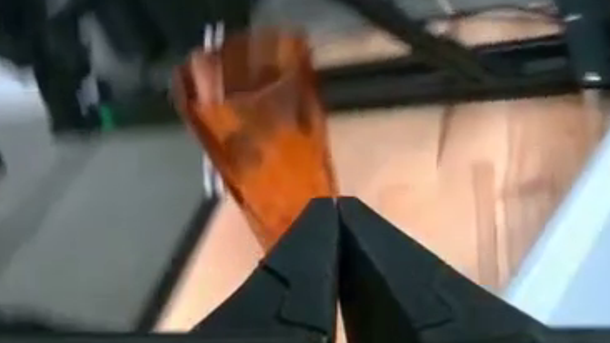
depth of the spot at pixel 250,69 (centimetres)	35.0
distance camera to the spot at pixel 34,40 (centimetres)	57.2
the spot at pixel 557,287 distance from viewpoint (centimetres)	32.5
